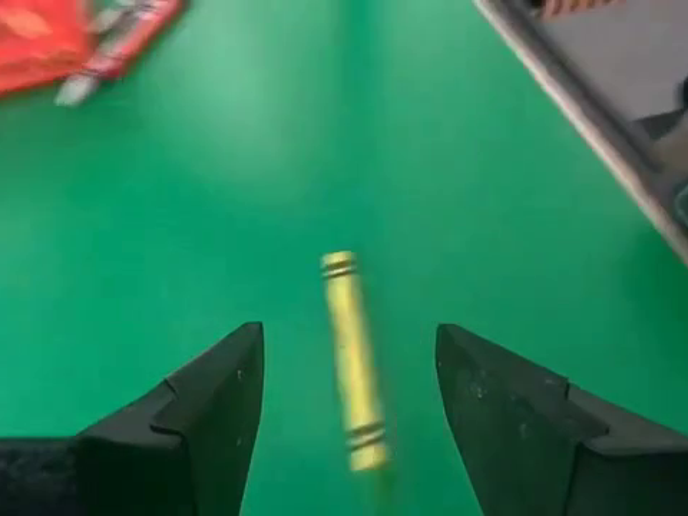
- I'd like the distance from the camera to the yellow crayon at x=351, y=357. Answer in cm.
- 15.8 cm
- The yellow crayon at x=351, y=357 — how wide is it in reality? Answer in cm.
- 1.3 cm
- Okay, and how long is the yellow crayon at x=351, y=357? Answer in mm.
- 77 mm
